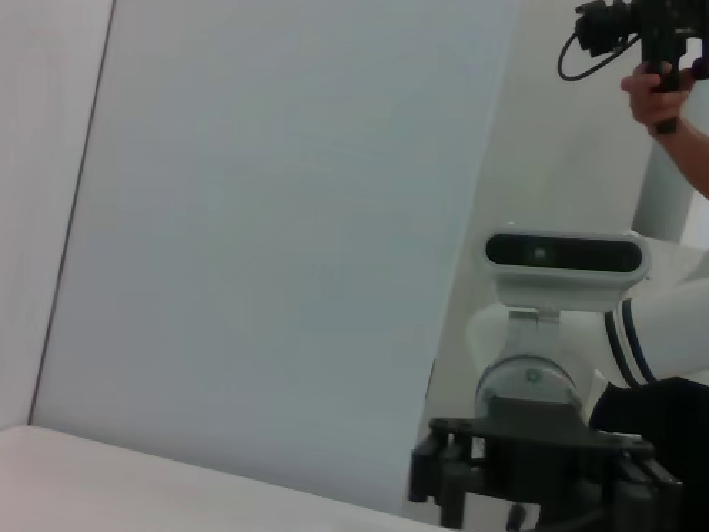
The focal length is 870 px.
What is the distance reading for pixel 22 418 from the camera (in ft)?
2.95

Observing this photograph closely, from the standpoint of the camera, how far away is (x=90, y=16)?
2.786ft

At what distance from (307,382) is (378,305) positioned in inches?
4.28

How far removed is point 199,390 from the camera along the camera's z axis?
35.54 inches

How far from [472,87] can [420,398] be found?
1.051ft

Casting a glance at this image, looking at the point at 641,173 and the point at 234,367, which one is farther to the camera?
the point at 641,173

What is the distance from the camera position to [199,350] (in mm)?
901

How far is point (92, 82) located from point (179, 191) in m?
0.14

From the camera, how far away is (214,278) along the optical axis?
898 mm

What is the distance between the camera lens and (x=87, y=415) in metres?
0.91

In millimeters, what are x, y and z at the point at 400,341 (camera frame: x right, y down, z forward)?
(47, 78, 889)

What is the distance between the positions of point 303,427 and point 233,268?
0.586 ft

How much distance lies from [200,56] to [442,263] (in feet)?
1.05

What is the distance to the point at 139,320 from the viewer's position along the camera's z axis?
2.970 feet

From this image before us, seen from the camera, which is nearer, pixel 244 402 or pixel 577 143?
pixel 244 402

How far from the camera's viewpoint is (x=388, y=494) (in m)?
0.89

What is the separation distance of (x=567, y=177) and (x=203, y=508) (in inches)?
49.18

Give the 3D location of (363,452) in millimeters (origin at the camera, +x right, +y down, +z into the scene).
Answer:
(9, 194, 895)

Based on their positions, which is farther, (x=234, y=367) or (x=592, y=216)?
(x=592, y=216)

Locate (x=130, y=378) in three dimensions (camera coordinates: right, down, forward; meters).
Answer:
(-0.231, 0.117, 0.908)

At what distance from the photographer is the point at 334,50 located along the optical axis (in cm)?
87.7
